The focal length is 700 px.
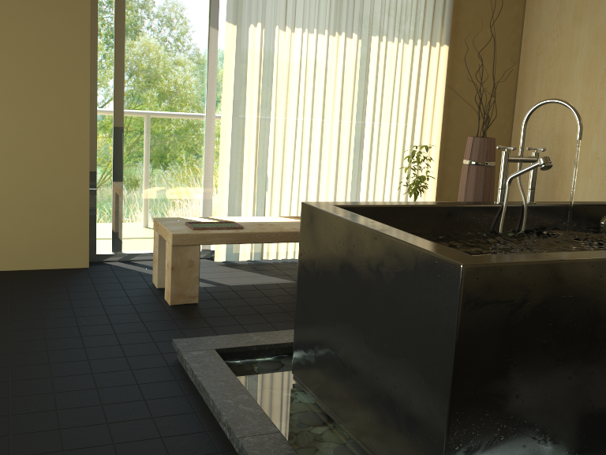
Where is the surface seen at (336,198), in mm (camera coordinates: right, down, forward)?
(245, -210, 5099)

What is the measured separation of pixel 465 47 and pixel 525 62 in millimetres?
539

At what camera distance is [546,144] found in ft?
17.4

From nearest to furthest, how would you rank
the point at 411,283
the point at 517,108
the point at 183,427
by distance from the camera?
the point at 411,283 < the point at 183,427 < the point at 517,108

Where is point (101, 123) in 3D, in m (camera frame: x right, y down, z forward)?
(-1.32, -0.68, 4.59)

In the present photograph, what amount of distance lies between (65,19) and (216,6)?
1.01 m

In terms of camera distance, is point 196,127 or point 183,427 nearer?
point 183,427

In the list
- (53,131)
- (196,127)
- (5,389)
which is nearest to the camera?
(5,389)

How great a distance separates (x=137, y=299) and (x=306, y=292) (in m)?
1.54

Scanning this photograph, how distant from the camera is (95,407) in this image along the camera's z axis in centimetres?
255

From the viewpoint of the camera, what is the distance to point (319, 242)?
8.44 feet

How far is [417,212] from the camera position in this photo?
2828 mm

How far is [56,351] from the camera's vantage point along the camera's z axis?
3.06m

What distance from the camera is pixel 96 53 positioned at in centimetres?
449

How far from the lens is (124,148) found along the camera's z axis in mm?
4670

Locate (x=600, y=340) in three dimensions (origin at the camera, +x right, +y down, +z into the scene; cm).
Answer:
(85, 32, 199)

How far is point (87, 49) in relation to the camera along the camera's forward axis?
4.31 meters

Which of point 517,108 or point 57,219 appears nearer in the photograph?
point 57,219

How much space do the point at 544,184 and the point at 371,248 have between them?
354 centimetres

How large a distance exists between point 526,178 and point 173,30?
291 centimetres

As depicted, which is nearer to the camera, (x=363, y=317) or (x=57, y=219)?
(x=363, y=317)

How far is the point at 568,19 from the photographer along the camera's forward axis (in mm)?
5065

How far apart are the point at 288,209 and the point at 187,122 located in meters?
0.93
